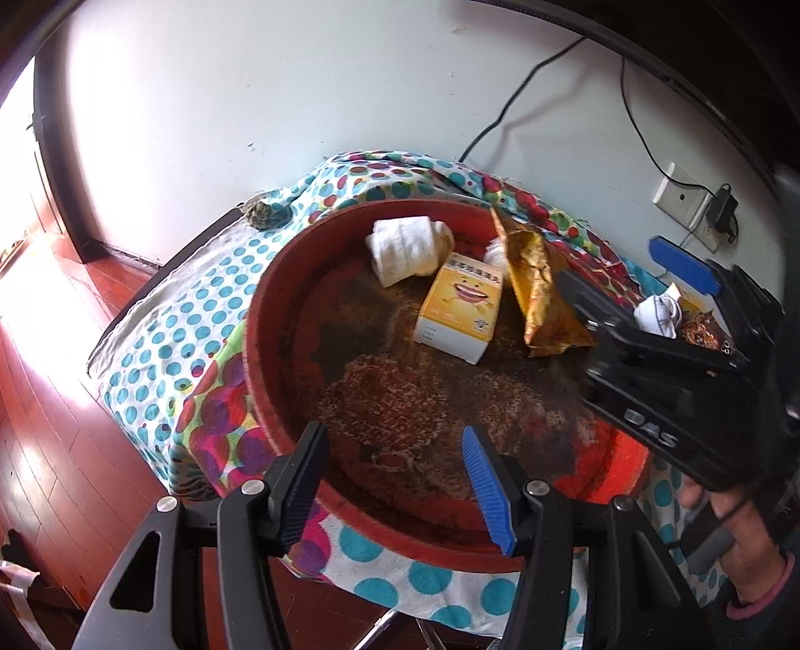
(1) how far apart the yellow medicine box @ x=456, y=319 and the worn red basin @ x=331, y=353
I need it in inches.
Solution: Approximately 3.5 in.
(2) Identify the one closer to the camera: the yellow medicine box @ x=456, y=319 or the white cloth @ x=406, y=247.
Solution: The yellow medicine box.
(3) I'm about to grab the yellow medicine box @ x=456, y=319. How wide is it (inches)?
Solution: Approximately 2.1 in.
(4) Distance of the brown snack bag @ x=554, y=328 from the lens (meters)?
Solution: Approximately 0.217 m.
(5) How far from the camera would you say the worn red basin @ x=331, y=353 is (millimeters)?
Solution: Approximately 211 mm.
